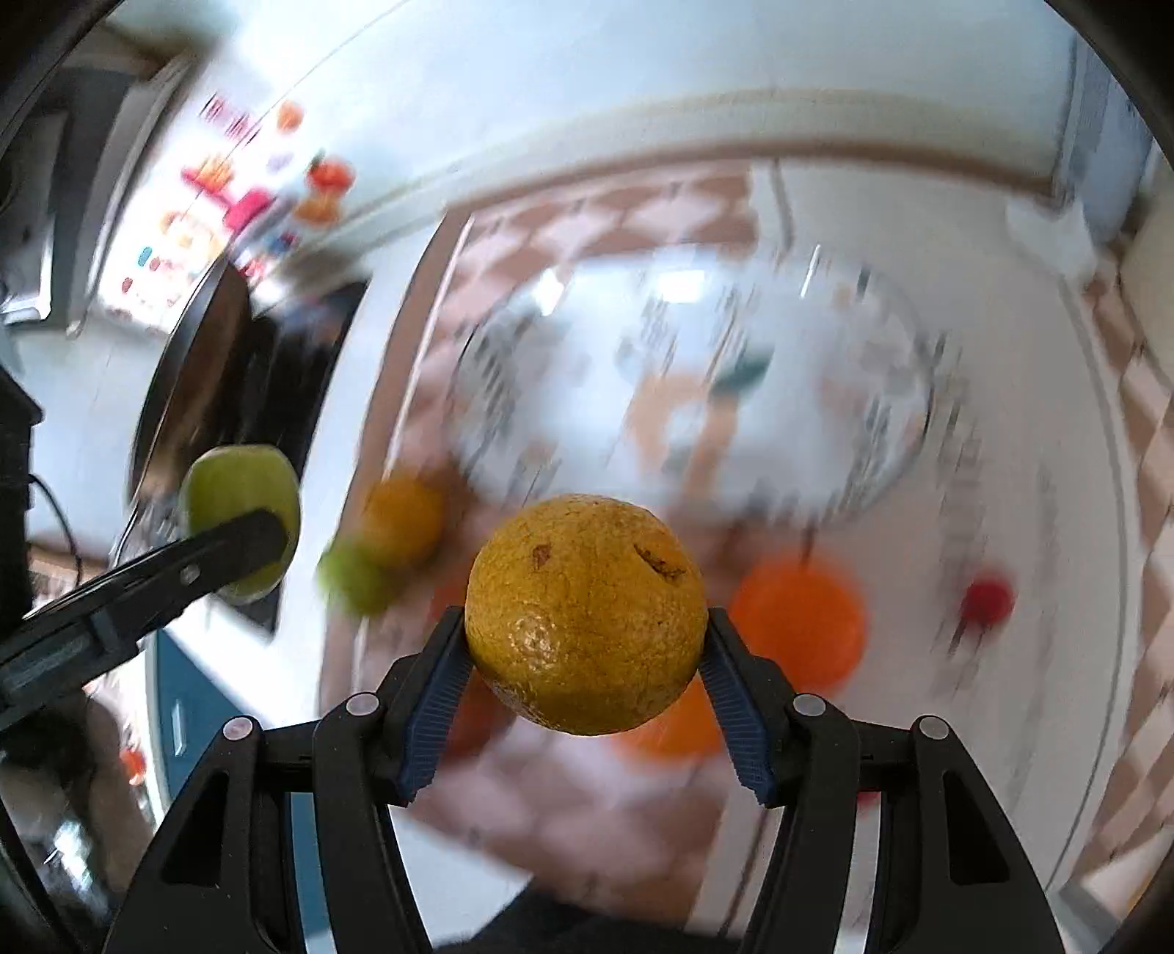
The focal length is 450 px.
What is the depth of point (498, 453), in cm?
26.2
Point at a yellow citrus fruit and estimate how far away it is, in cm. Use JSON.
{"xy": [585, 601], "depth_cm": 8.6}
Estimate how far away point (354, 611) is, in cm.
25.3
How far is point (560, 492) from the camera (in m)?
0.24
